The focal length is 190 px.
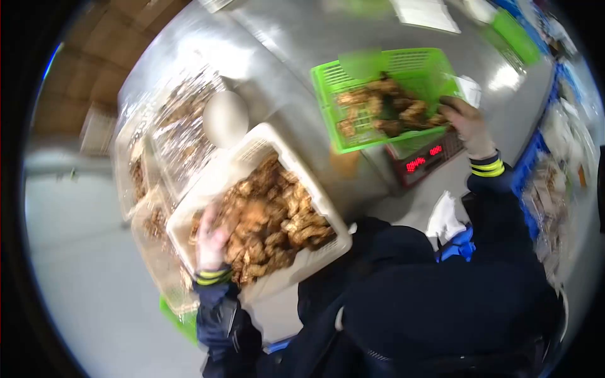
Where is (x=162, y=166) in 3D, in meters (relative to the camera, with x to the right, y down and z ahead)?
(-0.550, -0.082, 0.529)

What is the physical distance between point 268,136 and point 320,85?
0.539ft

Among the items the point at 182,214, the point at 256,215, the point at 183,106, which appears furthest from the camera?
the point at 183,106

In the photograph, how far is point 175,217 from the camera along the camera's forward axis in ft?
1.622

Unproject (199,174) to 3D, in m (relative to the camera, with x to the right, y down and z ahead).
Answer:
(-0.336, -0.041, 0.485)

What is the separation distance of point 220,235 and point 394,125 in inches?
17.11

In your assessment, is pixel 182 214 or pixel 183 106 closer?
pixel 182 214

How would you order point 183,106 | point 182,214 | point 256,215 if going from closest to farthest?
point 256,215, point 182,214, point 183,106

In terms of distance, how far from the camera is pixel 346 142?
1.510 feet

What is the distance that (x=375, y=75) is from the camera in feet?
1.370

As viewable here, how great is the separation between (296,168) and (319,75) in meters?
0.215

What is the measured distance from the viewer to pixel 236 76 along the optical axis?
24.30 inches

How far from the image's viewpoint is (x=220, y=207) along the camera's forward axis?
29.5cm

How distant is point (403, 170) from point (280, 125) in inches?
16.03

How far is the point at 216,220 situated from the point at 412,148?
0.466m

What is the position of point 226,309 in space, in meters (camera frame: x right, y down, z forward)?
(-0.147, 0.196, 0.246)

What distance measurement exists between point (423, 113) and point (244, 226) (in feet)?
1.550

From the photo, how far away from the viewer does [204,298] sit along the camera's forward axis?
0.263 metres

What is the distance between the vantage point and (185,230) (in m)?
0.537

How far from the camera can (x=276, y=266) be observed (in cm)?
52.2

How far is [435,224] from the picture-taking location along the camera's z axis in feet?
3.931
